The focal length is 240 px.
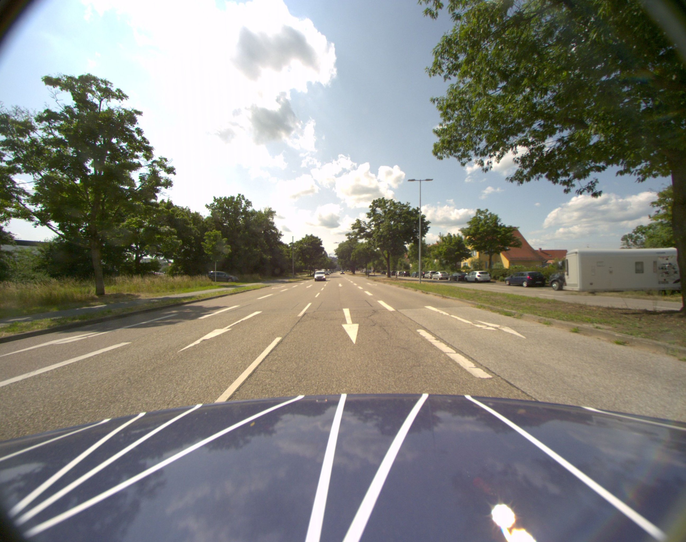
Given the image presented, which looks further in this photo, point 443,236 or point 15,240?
point 443,236

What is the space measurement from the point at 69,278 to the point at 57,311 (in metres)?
20.1

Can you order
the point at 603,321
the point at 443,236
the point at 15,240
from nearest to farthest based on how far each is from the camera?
1. the point at 603,321
2. the point at 15,240
3. the point at 443,236

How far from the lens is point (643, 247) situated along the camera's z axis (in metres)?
15.0

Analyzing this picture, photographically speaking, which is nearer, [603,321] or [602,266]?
[603,321]

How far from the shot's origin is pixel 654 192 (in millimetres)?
15287

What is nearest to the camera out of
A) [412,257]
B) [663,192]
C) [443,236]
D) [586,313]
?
[586,313]

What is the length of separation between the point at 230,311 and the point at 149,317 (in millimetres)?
3038

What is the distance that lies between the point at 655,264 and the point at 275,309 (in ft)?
69.5

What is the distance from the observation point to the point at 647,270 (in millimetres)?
13729

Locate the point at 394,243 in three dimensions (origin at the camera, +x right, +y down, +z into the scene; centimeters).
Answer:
(707, -427, 3420)

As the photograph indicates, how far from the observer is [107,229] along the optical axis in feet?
46.1

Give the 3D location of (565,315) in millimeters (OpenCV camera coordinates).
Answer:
(6689, 1261, 7287)

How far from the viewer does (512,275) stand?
81.5ft

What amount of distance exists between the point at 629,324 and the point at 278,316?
33.8 feet

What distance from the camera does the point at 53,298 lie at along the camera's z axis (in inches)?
473

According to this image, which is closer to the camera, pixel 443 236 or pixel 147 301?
pixel 147 301

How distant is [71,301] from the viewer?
491 inches

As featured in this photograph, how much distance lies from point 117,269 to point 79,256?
690 cm

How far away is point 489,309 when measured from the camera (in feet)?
29.2

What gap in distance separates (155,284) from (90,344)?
15.1 meters

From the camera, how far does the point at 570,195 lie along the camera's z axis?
27.9ft

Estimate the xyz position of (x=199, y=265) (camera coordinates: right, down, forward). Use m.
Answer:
(-22.52, -1.31, 37.53)
